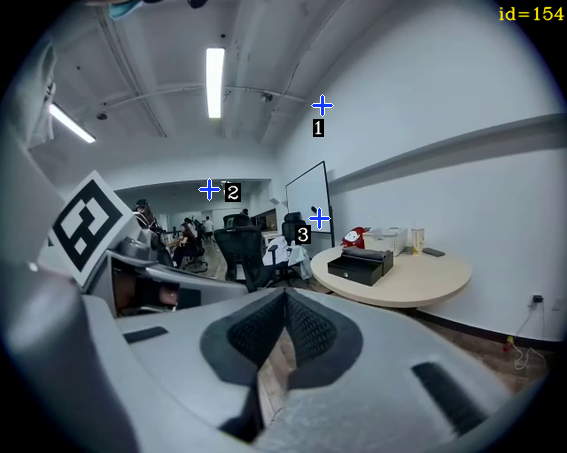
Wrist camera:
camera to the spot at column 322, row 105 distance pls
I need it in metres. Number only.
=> 1.5
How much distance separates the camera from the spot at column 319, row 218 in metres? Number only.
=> 1.7
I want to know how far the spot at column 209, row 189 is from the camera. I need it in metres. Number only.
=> 4.8
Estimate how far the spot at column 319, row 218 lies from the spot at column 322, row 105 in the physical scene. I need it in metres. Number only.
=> 1.6
